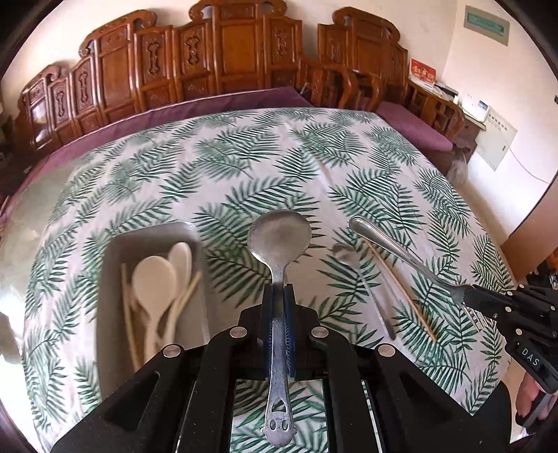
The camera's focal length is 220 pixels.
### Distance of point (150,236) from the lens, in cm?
21.3 cm.

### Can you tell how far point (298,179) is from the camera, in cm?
34.5 cm.

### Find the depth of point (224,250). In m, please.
0.260 m.

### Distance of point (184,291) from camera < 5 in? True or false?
False.

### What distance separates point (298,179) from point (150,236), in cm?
24.0 cm.

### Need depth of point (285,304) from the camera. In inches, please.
4.0 in.

